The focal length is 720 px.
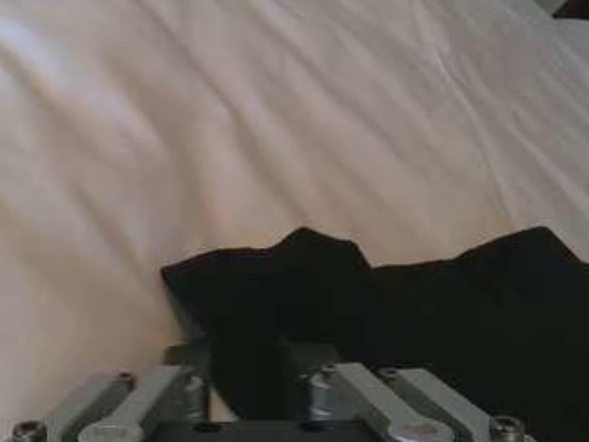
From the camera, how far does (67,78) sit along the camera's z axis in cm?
26.3

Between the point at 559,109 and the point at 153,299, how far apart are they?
0.651 metres

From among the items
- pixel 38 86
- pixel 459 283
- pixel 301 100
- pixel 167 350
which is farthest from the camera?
pixel 301 100

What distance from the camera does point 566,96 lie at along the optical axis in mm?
840

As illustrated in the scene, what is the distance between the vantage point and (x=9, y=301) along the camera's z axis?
0.174m

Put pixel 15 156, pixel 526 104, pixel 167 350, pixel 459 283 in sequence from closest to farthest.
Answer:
pixel 167 350
pixel 15 156
pixel 459 283
pixel 526 104

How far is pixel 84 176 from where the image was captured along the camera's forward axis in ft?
0.736

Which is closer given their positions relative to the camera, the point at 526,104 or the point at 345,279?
the point at 345,279

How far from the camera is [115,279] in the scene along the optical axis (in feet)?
0.656

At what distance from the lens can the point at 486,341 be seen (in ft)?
0.986

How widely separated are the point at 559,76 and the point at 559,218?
475 millimetres

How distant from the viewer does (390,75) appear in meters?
0.479

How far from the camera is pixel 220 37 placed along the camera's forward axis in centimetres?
37.1

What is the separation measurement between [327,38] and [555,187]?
0.220m

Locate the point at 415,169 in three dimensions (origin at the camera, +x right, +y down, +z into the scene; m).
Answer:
(0.065, -0.028, 0.401)

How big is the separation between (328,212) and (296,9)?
0.653ft

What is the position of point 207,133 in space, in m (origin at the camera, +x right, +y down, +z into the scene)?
(-0.036, -0.037, 0.295)

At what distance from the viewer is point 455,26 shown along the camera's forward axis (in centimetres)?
71.4

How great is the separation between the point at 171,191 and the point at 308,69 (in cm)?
18.7

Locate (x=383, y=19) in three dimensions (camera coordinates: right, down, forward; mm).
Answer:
(72, -165, 592)

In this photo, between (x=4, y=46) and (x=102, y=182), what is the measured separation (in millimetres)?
86

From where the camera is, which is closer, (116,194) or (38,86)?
(116,194)

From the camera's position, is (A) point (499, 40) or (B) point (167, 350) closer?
(B) point (167, 350)
